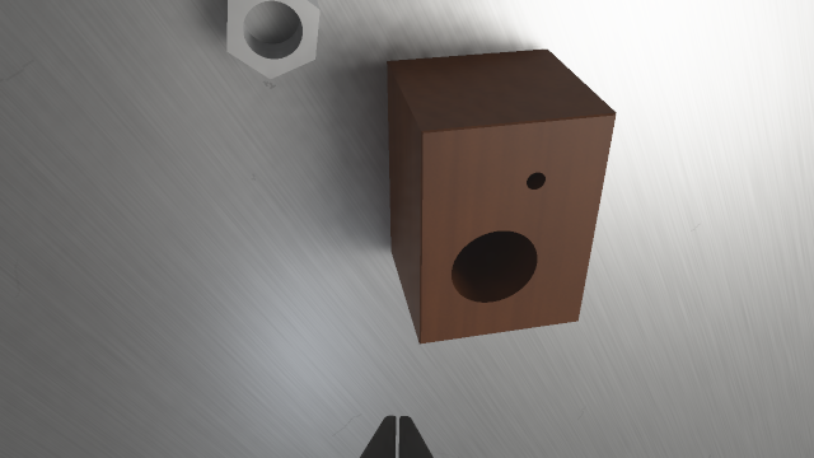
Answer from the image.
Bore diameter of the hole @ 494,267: 2.8 cm
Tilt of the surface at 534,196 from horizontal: 1°
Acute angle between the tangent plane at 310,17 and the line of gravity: 90°
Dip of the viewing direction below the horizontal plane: 54°
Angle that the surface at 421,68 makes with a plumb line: 0°
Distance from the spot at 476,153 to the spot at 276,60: 6.6 cm
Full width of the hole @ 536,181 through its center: 0.6 cm
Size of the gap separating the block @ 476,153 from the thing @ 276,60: 2.5 cm
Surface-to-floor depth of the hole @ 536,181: 0.6 cm
